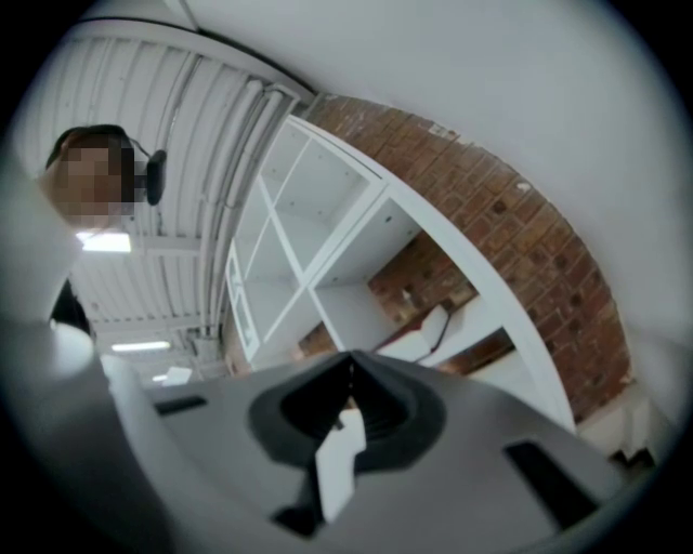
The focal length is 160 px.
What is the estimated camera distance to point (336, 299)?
393mm

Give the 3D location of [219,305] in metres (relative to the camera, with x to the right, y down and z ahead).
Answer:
(-2.091, 0.482, 2.182)

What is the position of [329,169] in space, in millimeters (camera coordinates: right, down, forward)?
(-66, -353, 480)

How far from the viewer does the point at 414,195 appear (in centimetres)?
21.3

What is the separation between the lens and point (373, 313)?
1.473ft

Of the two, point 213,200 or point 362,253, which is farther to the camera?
point 213,200

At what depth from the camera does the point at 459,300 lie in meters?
0.435

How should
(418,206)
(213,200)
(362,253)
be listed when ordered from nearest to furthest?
(418,206)
(362,253)
(213,200)

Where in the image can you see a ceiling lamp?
(105, 242)

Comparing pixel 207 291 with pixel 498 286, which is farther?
pixel 207 291

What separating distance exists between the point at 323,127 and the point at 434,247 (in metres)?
1.010

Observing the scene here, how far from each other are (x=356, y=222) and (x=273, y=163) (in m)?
0.634

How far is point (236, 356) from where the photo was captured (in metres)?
2.278

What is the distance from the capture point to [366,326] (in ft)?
1.297

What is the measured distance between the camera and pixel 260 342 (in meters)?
0.579

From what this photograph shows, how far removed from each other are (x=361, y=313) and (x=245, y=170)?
4.507 ft

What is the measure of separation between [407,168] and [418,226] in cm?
29.8

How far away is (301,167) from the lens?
43.1cm
